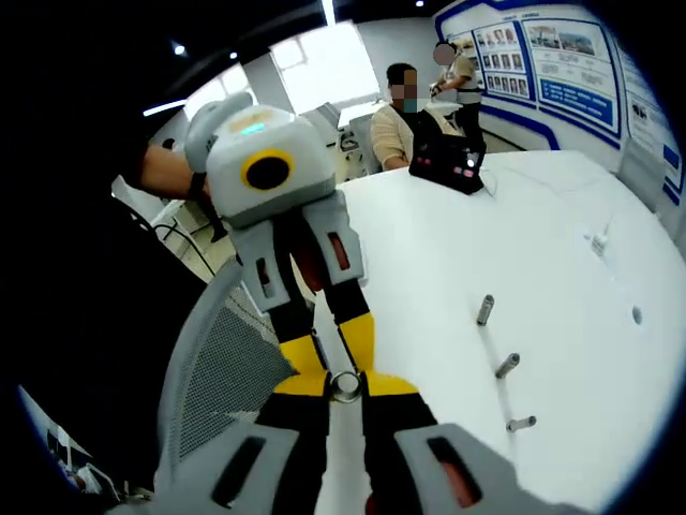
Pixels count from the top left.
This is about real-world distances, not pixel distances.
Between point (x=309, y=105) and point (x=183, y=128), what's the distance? 2.65 meters
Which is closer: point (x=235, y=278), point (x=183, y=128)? Point (x=235, y=278)
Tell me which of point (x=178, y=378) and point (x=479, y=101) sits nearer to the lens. Point (x=178, y=378)
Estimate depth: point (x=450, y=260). 0.36 meters
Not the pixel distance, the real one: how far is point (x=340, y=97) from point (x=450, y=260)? 4.27 meters
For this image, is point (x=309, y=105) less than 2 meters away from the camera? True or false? False
